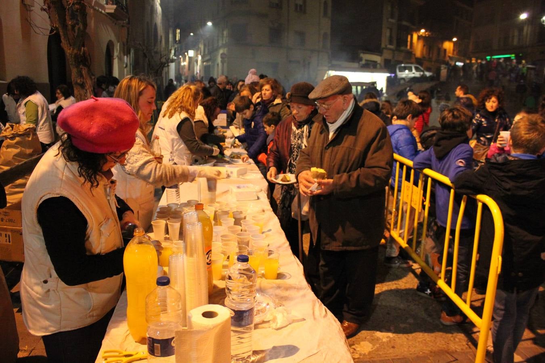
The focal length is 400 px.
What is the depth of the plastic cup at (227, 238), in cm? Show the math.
Endpoints: (220, 238), (236, 237)
Physical size ≈ 10.2 cm
Size in pixels = √((236 − 220)² + (238 − 237)²) = 16 px
Depth = focal length × physical size / size in pixels = 400 × 10.2 / 16 = 255.0 cm
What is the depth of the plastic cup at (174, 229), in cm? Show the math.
Endpoints: (173, 218), (176, 240)
Physical size ≈ 14.3 cm
Size in pixels = √((176 − 173)² + (240 − 218)²) = 22 px
Depth = focal length × physical size / size in pixels = 400 × 14.3 / 22 = 260.0 cm
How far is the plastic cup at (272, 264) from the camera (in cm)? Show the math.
Endpoints: (271, 249), (271, 279)
Physical size ≈ 17.2 cm
Size in pixels = 279 − 249 = 30 px
Depth = focal length × physical size / size in pixels = 400 × 17.2 / 30 = 229.3 cm
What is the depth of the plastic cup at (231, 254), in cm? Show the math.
Endpoints: (229, 241), (229, 267)
Physical size ≈ 15.2 cm
Size in pixels = 267 − 241 = 26 px
Depth = focal length × physical size / size in pixels = 400 × 15.2 / 26 = 233.8 cm
